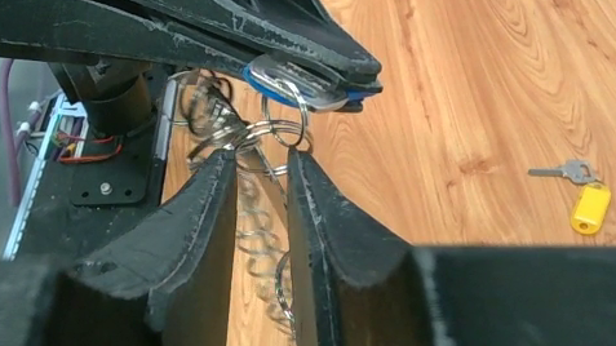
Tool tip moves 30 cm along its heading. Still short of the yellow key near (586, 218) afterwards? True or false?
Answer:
false
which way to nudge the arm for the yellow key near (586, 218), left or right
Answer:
right
